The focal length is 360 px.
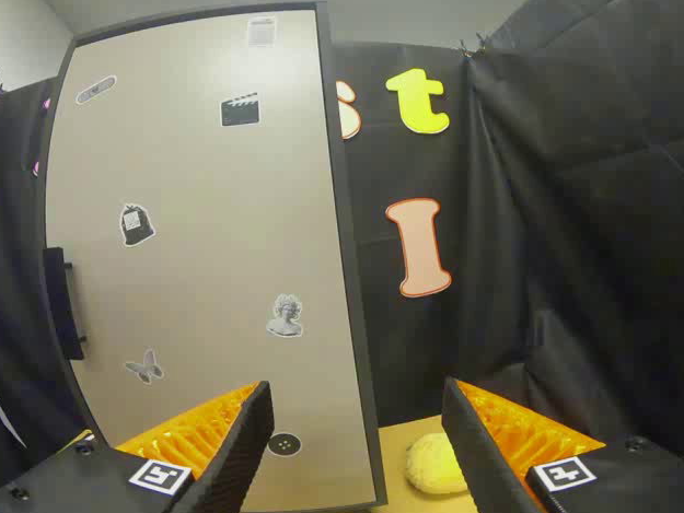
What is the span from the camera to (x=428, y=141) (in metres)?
1.125

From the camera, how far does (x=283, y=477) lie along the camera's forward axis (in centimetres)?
37.7

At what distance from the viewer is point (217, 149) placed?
354 mm

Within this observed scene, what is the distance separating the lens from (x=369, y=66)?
3.523 feet

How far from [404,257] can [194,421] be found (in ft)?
3.334

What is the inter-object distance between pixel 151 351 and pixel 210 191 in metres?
0.218

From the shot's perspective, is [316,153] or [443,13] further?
[443,13]

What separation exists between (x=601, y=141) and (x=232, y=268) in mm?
655

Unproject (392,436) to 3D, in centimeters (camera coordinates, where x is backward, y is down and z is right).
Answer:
(-79.3, 53.4, 12.5)

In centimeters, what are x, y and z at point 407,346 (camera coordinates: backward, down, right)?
(-109.3, 33.3, 21.1)

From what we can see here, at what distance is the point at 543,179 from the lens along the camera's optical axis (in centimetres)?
66.2

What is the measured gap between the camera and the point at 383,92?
1.087 metres

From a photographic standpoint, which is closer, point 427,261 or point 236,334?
point 236,334

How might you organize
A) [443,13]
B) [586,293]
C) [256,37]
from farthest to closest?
[443,13] > [586,293] > [256,37]

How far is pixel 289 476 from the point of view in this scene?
0.378 meters

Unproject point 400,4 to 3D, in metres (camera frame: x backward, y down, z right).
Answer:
(-1.036, -1.132, 0.221)

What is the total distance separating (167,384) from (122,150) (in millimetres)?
316

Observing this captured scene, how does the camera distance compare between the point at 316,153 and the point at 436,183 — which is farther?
the point at 436,183

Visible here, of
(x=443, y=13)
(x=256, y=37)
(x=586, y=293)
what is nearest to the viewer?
(x=256, y=37)

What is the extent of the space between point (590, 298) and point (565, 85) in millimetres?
498

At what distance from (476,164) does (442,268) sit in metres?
0.379

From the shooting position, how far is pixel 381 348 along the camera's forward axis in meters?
1.069

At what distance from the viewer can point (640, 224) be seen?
0.433 metres
